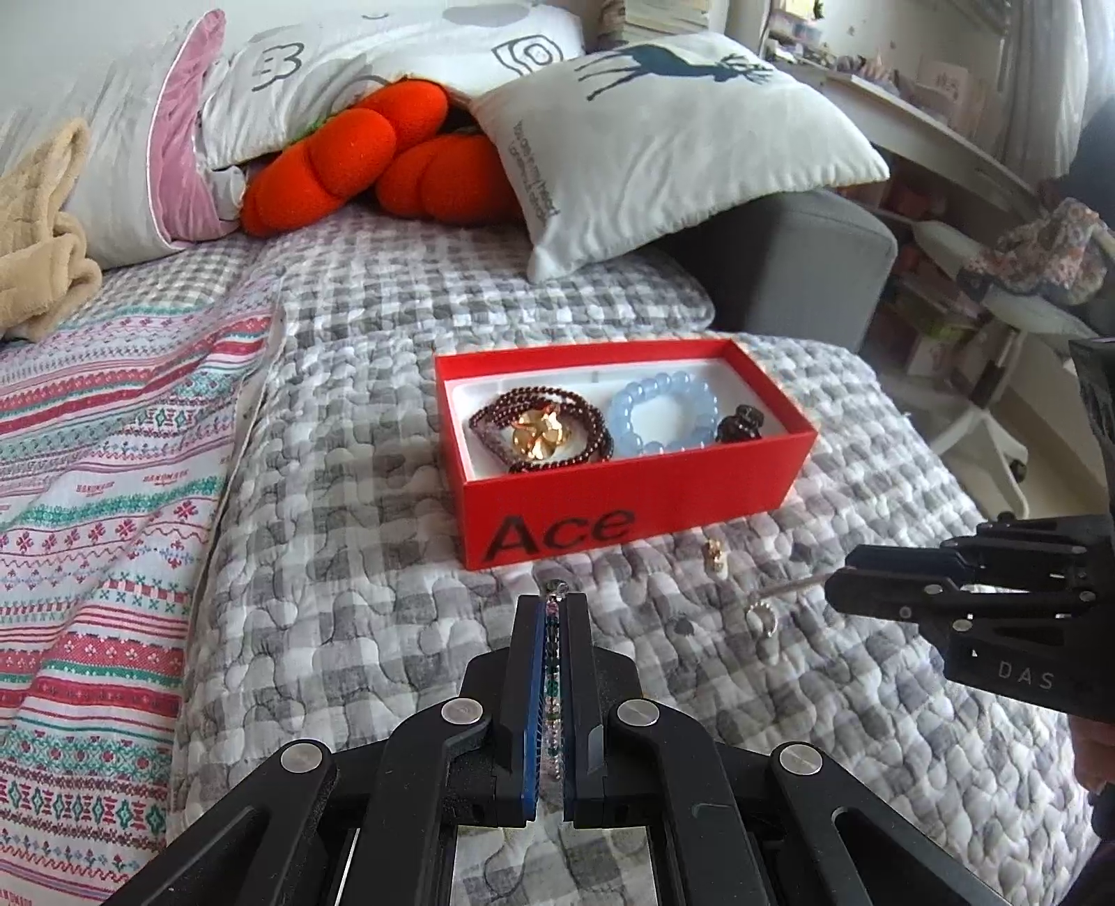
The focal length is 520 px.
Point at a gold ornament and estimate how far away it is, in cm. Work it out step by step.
Pixel: (540, 432)
Edge pixels: (512, 444), (564, 425)
Size in pixels = sqrt((564 - 512)^2 + (444 - 425)^2) = 55 px
Physical size: about 2.7 cm
Distance = focal length * physical size / size in pixels = 520 * 2.7 / 55 = 25.5 cm
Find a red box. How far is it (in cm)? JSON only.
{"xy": [516, 517], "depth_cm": 21.4}
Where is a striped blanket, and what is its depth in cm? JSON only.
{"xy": [118, 413], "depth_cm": 33.7}
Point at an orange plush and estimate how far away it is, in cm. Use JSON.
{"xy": [385, 143], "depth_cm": 56.6}
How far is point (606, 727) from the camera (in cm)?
7.9
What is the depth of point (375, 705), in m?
0.176
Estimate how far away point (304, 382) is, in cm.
32.6
